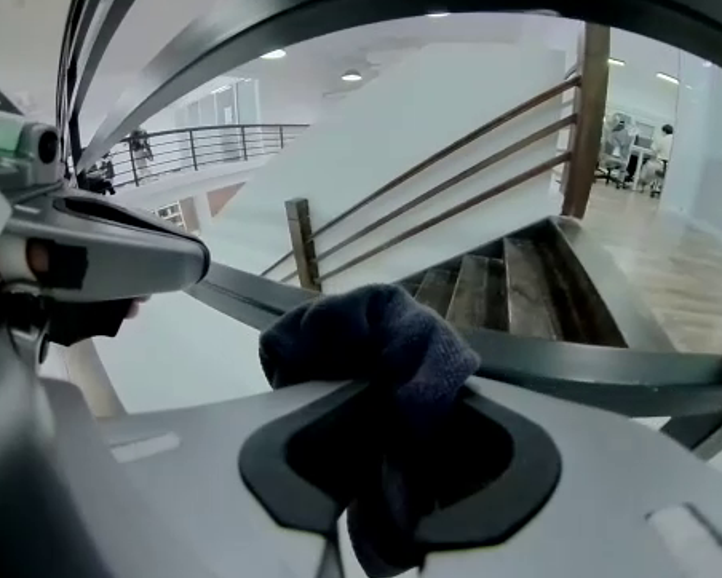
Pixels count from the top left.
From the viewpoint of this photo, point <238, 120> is 5.30 meters away.
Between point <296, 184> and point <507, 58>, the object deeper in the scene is point <296, 184>.
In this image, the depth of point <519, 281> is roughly 0.83 meters.
